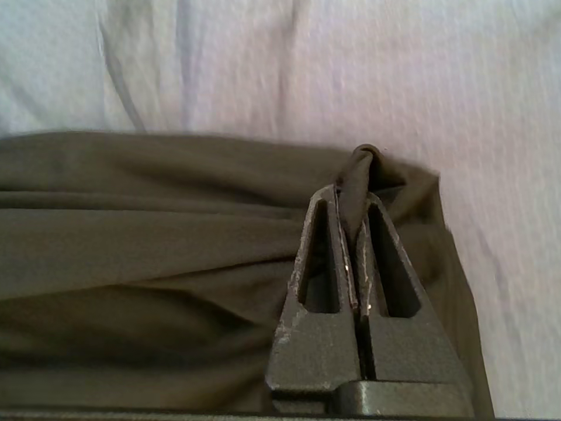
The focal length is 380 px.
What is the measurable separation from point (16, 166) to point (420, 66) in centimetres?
20.7

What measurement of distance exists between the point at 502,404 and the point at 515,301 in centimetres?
4.5

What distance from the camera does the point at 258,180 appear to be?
17.0 centimetres

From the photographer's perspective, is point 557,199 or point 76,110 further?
point 76,110

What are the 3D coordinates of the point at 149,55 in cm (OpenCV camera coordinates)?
(-7.2, -8.6, 21.6)

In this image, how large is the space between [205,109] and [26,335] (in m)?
0.13

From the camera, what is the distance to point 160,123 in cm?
20.5

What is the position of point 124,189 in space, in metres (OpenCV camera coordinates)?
(-0.072, -0.010, 0.181)

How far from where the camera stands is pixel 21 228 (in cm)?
17.4

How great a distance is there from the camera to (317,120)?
0.641ft

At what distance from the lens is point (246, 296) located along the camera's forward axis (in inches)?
6.37

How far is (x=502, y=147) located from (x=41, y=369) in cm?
23.4

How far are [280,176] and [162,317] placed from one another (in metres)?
0.08

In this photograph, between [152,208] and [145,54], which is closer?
[152,208]

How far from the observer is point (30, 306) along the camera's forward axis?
0.16 m

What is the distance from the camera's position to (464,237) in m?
0.17

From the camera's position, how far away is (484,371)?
15.3 cm

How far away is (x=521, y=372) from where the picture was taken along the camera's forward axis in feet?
0.51

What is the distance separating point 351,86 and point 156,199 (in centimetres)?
11.4

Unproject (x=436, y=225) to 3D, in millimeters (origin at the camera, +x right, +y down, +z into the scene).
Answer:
(69, 7, 161)

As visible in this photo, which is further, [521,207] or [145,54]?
[145,54]
